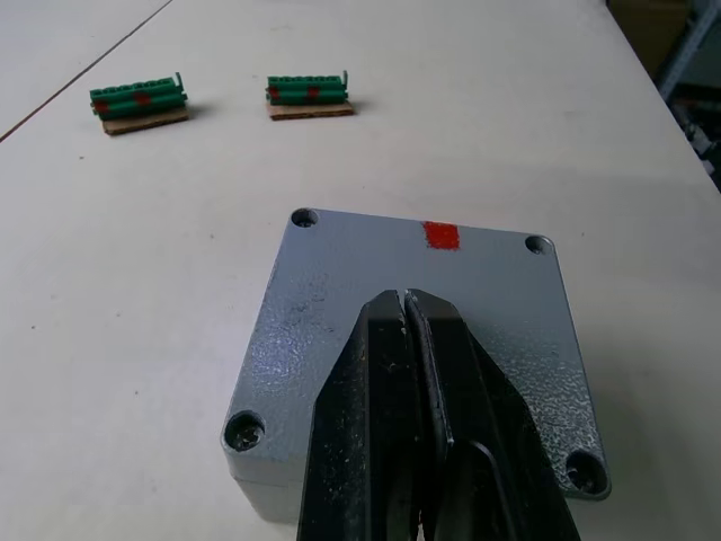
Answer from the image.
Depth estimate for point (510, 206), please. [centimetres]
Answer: 22.2
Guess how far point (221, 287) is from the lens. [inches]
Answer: 7.0
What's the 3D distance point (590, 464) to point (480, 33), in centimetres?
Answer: 35.9
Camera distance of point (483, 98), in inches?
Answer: 11.4
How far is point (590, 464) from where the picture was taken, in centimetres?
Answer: 8.9
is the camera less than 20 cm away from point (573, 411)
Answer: yep
